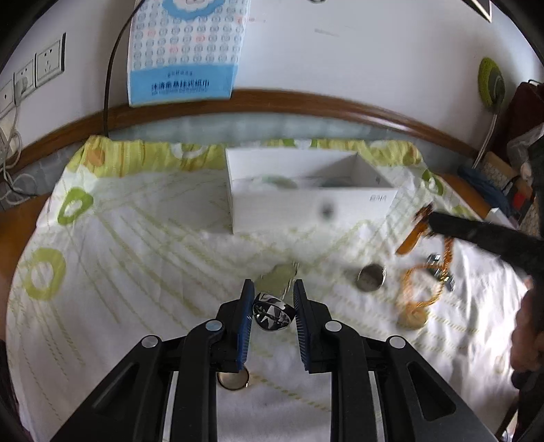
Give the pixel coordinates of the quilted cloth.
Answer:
(135, 274)

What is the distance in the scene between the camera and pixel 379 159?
0.376 m

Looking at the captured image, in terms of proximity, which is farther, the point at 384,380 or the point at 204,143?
the point at 204,143

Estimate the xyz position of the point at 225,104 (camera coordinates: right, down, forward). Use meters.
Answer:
(-0.071, -0.179, 0.285)

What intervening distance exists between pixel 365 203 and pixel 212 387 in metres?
0.218

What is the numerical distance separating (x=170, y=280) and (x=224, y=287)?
0.047 metres

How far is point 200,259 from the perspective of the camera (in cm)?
17.6

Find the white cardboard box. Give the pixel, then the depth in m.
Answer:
(309, 201), 0.195 m

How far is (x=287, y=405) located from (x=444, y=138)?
67.6 centimetres

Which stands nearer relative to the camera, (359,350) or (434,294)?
(359,350)

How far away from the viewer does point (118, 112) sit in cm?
23.6

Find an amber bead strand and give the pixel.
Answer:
(419, 284)

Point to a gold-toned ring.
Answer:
[234, 379]

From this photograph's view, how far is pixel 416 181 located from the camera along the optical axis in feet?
1.128

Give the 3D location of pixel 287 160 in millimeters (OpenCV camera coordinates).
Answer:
(20, -78, 263)

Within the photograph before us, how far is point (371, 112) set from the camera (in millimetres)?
346

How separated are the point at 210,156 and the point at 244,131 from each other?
0.283ft

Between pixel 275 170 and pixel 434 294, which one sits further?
pixel 275 170

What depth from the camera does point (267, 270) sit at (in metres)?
0.176

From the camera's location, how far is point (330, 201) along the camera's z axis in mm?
201

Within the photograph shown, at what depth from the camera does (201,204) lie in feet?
0.748
